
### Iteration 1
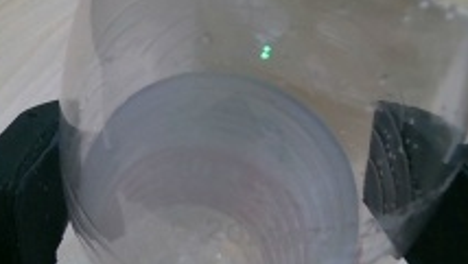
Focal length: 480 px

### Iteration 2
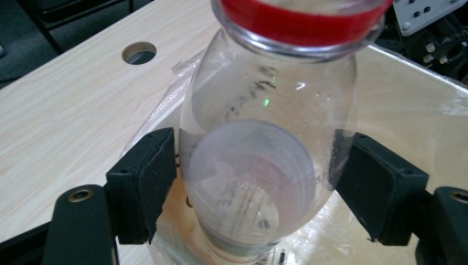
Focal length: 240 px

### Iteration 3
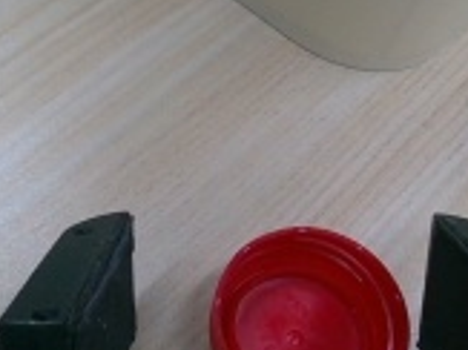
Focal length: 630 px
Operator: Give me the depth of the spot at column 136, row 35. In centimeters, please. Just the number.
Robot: 14.2
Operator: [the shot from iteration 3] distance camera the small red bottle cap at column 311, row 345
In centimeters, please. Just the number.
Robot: 10.5
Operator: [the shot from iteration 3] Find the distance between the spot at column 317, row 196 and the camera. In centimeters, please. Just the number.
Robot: 12.6
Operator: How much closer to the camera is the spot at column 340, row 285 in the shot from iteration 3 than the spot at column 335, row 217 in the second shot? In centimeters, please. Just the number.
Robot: 11.7
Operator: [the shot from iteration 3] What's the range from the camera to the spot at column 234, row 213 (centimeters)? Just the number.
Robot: 12.1
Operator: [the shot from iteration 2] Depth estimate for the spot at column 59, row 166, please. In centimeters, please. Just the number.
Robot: 25.5
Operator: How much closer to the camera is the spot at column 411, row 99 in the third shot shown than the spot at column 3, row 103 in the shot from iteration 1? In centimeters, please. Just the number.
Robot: 14.0
